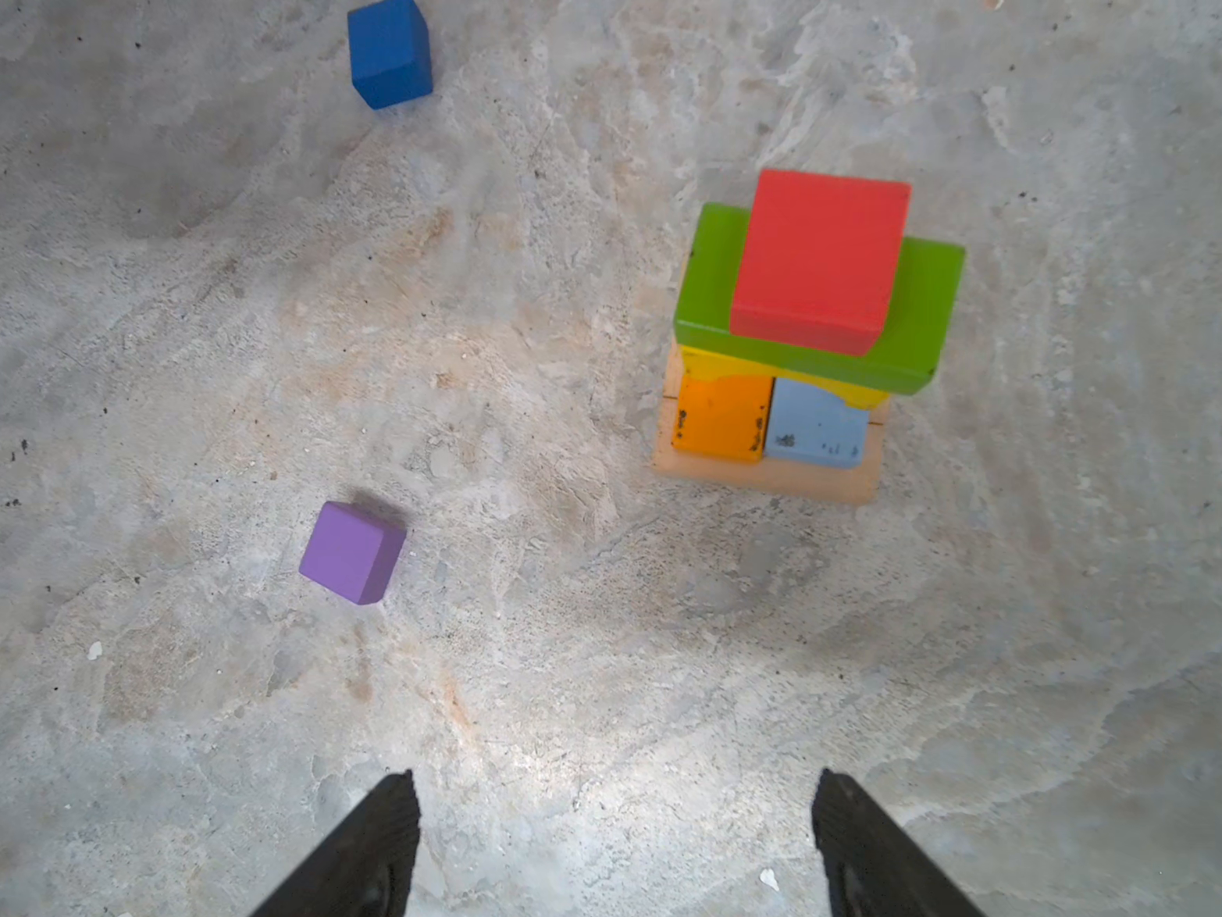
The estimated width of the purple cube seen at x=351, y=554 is 3.4 centimeters.
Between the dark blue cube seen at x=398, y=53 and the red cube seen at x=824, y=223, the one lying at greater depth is the dark blue cube.
